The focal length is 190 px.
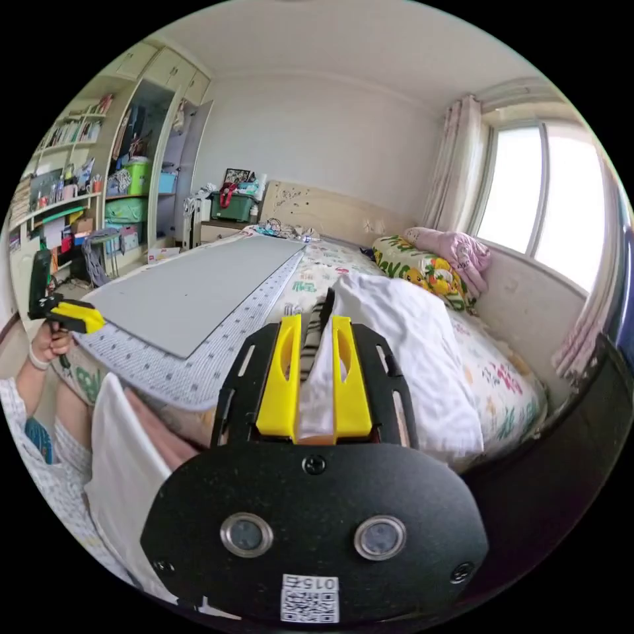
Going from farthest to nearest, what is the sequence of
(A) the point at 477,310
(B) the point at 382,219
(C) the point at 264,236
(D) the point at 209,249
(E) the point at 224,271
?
(B) the point at 382,219
(C) the point at 264,236
(A) the point at 477,310
(D) the point at 209,249
(E) the point at 224,271

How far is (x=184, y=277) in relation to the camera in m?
0.544

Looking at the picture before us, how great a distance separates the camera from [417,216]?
2307 millimetres

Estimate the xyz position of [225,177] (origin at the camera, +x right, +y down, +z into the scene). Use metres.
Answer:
(-1.246, -1.951, 1.916)

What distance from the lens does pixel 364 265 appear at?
4.904 ft

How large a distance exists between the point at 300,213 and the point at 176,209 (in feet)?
6.262

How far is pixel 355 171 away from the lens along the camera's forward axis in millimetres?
2007

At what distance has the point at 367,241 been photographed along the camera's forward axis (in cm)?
247.6

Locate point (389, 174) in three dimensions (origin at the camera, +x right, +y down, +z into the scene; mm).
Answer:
(986, -2038, 1998)

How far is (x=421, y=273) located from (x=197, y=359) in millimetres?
1306

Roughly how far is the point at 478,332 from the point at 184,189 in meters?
3.676

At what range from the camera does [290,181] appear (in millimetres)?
2050

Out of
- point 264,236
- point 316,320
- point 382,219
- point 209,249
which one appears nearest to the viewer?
point 316,320

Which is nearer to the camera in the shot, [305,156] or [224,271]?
[224,271]

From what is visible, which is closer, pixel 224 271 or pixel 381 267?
pixel 224 271

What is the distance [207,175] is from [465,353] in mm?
3278

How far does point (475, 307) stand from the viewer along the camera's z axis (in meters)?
1.281

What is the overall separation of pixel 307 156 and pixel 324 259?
5.930 feet

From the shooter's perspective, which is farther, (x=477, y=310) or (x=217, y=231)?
(x=217, y=231)

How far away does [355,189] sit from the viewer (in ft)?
7.049

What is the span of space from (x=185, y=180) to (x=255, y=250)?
2337 millimetres

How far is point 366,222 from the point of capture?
2.367 metres

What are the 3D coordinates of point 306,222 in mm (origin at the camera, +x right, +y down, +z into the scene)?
(-153, -1328, 2289)
